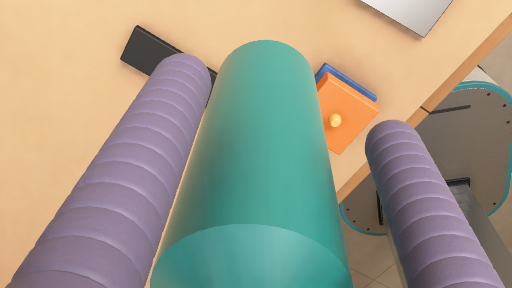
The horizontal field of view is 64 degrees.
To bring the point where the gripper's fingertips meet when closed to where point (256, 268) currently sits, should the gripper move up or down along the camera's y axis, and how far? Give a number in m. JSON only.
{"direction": "down", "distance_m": 0.025}

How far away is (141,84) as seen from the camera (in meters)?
0.54

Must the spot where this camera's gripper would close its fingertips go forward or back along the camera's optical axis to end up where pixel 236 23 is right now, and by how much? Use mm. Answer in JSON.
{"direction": "forward", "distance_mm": 351}

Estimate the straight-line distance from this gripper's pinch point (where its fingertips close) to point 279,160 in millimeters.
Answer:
27

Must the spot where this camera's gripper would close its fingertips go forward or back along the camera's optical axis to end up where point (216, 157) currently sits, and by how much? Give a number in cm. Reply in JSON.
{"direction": "back", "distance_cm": 2.3}

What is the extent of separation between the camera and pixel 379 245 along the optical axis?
1708 millimetres

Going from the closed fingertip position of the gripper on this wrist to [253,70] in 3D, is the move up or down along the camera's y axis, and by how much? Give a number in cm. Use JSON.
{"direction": "up", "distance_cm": 3.3}

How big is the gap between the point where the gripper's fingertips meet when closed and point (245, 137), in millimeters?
20

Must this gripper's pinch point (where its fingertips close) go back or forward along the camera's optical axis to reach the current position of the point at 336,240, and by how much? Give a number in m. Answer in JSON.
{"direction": "back", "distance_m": 0.040}

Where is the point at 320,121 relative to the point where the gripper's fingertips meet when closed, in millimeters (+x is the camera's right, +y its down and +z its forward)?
(20, -11, 18)

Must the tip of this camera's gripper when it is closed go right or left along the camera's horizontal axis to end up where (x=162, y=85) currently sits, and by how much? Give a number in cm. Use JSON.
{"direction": "left", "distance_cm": 2.7}

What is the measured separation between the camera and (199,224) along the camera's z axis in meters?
0.10

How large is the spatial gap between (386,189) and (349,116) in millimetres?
407

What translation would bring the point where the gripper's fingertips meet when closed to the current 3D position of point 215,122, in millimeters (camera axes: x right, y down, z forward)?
(-19, -10, 0)

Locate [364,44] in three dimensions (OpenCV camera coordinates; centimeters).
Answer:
(13.2, -12.1, 49.8)

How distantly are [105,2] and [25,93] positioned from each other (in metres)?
0.18

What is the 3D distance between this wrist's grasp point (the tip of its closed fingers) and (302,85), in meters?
0.04

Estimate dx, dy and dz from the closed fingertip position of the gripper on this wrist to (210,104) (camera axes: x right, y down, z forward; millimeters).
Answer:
(-23, -18, 24)

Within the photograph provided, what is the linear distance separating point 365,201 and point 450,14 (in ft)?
2.80

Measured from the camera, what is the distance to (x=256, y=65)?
0.17 m
